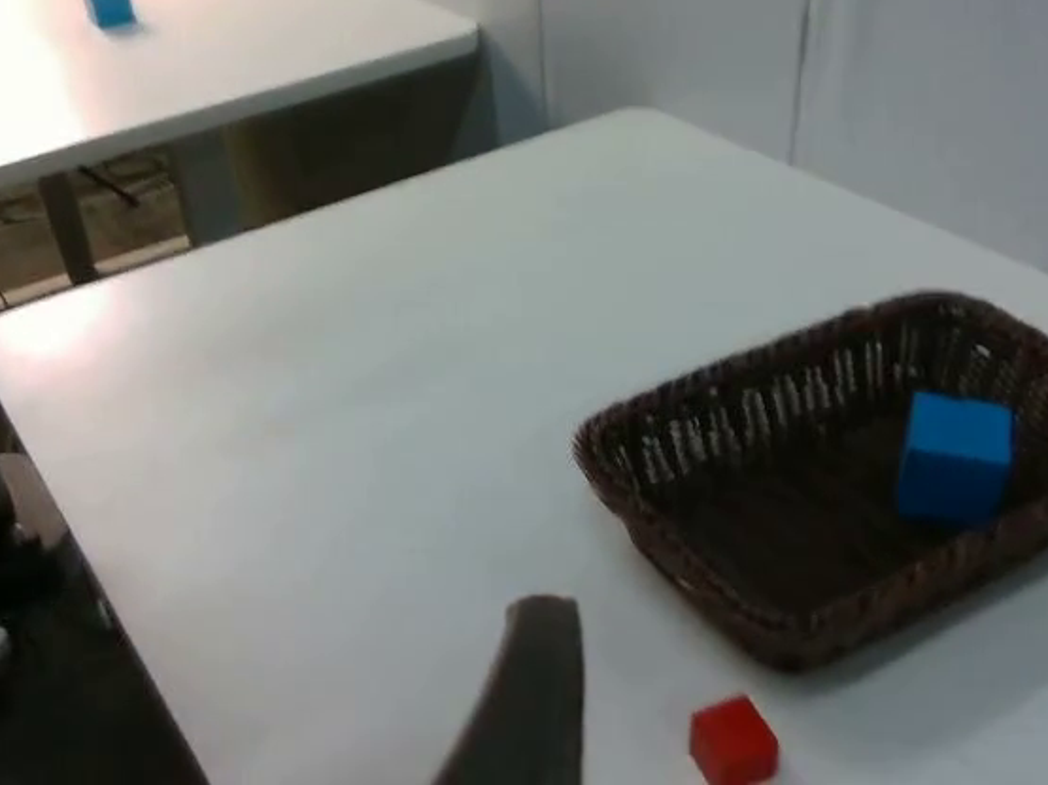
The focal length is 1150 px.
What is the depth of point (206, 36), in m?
1.45
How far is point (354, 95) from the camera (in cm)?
171.9
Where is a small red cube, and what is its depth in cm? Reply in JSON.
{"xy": [735, 740], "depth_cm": 51.1}
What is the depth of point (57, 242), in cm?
236.9
